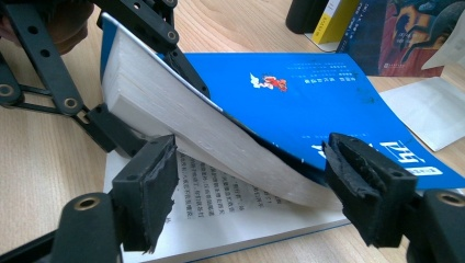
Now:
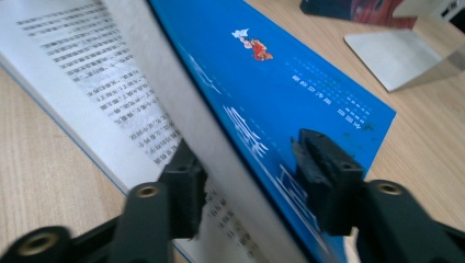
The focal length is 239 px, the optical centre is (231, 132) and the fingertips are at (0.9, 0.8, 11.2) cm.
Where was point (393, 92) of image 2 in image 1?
[438, 151]
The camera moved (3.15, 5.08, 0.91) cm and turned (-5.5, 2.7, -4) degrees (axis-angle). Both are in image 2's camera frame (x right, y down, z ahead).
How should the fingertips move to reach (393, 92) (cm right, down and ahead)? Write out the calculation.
Same point in image 1: (438, 151)
Lens distortion: small
With the camera's turn undone = (438, 151) rotated by (5.5, -2.7, 4) degrees = (417, 141)
Parallax in y = 141 - 92 = 49 px
Pixels from centre = 141 - 132 = 9 px
Depth = (focal length * move down - pixels from centre * move ahead) / parallax = (239 * 5.08 - 9 * 0.91) / 49 = (1214.12 - 8.19) / 49 = 1205.93 / 49 = 24.6 cm
Right of the camera: about 16.9 cm
Down from the camera: about -4.1 cm
From the fingertips = (right, down, depth) - fingertips = (16.9, -4.1, 24.6) - (0.9, 0.8, 11.2) = (16.0, -4.9, 13.4) cm
Between the fingers? no
